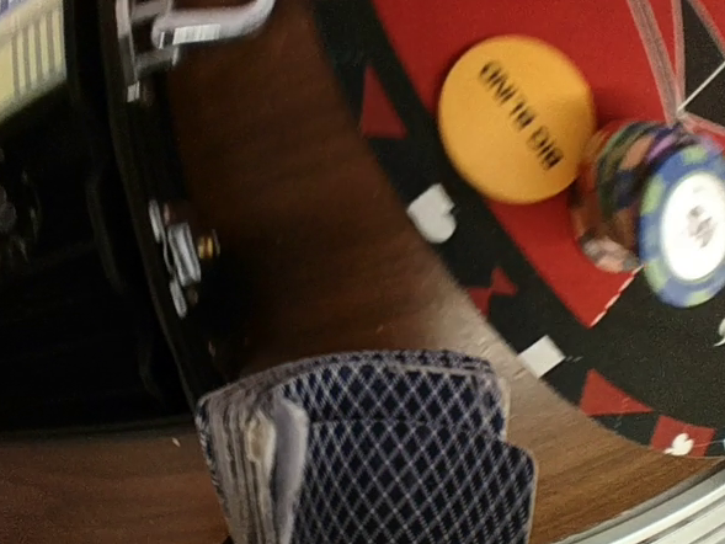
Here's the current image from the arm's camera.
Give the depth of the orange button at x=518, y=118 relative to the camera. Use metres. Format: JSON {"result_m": 0.106}
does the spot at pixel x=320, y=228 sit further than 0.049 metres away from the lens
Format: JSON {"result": true}
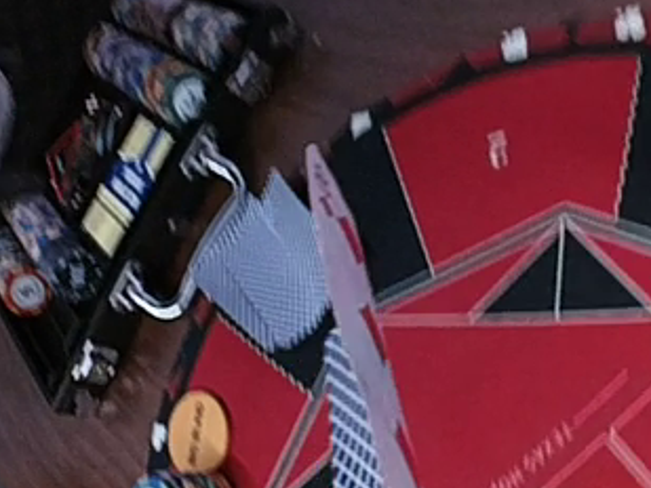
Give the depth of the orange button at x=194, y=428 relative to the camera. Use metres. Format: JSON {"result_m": 0.389}
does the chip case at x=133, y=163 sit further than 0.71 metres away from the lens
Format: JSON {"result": false}
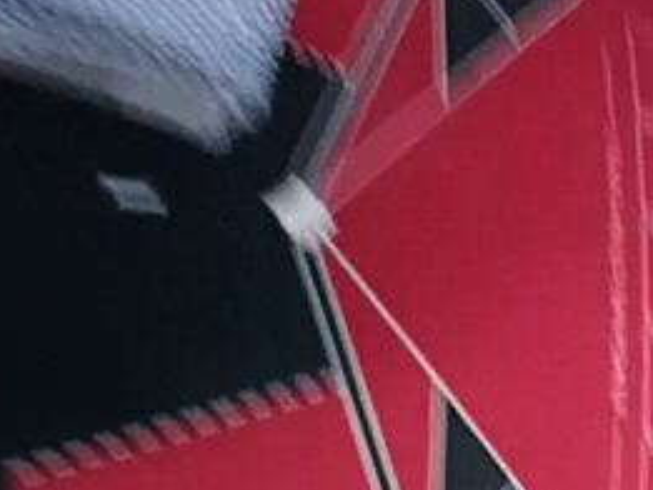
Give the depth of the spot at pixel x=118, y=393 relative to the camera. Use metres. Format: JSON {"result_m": 0.198}
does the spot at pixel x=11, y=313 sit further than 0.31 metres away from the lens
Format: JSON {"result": false}
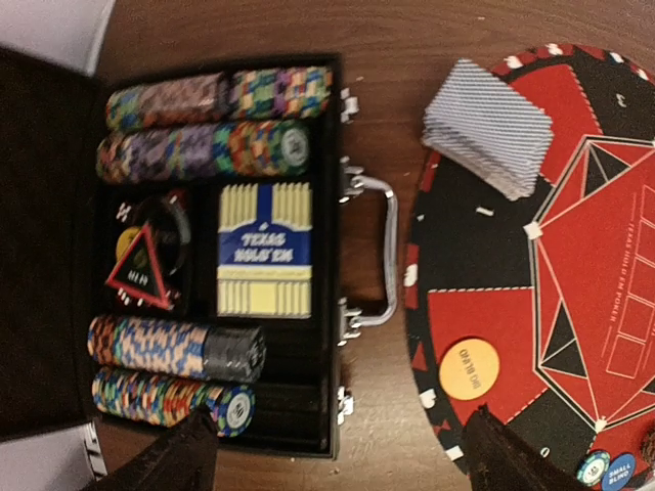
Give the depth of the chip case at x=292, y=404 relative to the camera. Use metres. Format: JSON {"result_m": 0.243}
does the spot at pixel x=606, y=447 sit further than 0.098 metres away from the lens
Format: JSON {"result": true}
